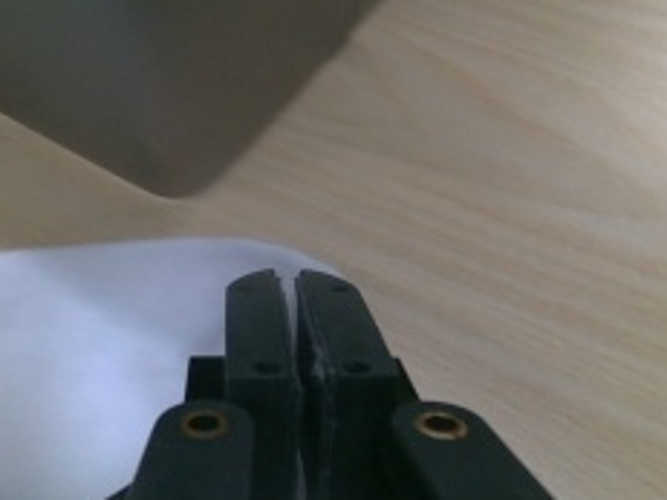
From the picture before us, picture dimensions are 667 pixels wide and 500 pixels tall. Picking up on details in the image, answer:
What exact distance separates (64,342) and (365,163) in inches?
3.09

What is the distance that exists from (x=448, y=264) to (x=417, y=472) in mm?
76

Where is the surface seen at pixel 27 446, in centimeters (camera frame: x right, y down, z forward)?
(-5.8, 3.7, 11.0)

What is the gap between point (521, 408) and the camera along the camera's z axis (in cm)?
12.1

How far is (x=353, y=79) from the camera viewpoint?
16.4 centimetres

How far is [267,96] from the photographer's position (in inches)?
5.63

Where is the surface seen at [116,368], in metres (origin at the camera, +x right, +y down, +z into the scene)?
(-0.043, 0.024, 0.119)

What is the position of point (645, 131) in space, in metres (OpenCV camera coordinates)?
(0.070, -0.027, 0.158)

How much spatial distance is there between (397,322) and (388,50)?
78 millimetres

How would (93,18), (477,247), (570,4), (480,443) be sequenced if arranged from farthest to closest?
(570,4)
(477,247)
(93,18)
(480,443)

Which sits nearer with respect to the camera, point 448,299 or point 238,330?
point 238,330

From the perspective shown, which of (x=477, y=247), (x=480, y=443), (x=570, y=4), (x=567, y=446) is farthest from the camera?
(x=570, y=4)

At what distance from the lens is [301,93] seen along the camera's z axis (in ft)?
0.526

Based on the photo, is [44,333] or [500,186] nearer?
[44,333]

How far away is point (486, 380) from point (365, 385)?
5.4 centimetres

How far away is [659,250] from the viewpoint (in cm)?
14.1

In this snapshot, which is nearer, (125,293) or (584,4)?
(125,293)

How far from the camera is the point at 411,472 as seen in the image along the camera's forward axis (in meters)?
0.066

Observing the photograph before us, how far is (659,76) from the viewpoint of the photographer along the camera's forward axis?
16.8 cm

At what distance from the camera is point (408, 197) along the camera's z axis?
0.476ft

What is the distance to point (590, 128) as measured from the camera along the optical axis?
0.158m

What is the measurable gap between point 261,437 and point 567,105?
122mm
